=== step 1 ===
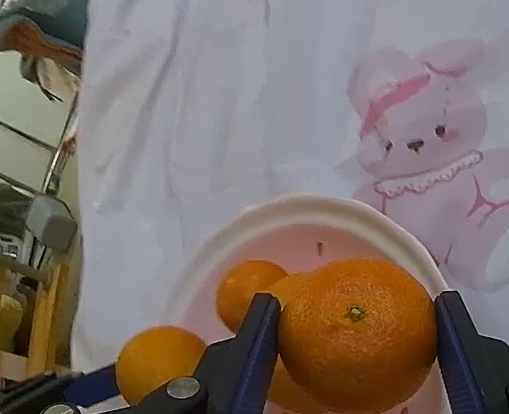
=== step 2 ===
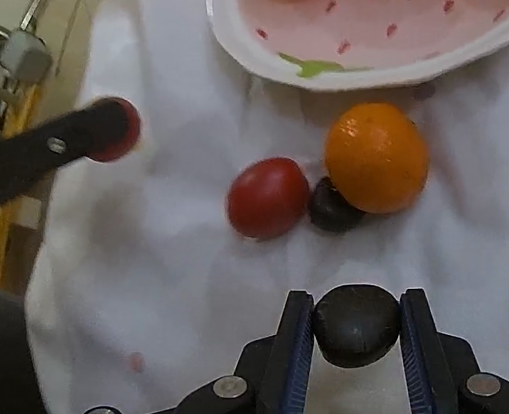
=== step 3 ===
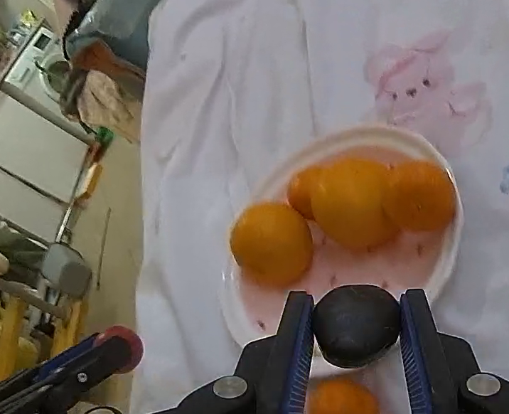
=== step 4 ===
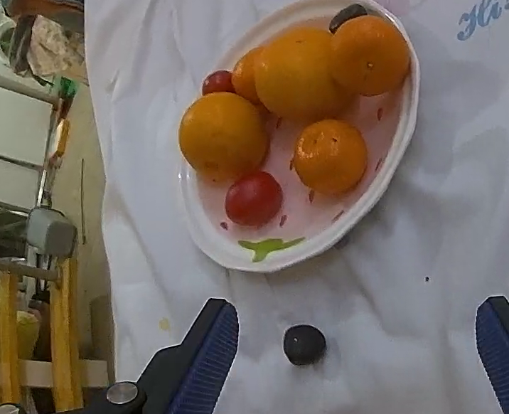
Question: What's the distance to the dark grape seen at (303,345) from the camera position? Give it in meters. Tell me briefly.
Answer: Roughly 0.237 meters.

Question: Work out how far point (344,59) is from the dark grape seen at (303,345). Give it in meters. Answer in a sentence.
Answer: I'd say 0.158 meters.

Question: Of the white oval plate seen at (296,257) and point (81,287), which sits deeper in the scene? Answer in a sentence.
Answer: Point (81,287) is the more distant one.

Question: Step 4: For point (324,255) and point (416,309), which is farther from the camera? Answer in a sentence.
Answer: Point (324,255) lies farther out.

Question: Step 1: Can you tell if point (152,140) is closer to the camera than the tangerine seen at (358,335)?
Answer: No.

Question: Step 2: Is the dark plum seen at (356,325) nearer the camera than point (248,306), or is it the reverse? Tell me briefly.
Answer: The dark plum seen at (356,325).

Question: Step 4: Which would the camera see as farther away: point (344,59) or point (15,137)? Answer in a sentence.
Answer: It would be point (15,137).

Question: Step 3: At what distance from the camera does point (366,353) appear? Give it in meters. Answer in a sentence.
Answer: The depth is 0.111 meters.

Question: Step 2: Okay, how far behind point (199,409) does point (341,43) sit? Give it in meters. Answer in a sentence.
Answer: I'd say 0.127 meters.

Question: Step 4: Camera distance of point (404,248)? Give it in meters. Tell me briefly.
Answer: Somewhere near 0.216 meters.

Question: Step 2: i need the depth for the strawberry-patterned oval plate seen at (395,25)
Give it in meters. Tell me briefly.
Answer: Somewhere near 0.193 meters.

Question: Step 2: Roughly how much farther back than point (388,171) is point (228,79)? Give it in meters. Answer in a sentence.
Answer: It's 0.081 meters deeper.

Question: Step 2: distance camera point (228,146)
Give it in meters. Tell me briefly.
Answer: 0.220 meters, roughly.

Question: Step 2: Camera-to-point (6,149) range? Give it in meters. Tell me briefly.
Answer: Roughly 0.119 meters from the viewpoint.

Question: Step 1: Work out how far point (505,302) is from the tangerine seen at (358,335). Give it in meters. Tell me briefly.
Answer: ~0.093 meters

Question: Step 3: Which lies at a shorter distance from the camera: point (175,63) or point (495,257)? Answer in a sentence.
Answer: It looks like point (495,257) is nearer.

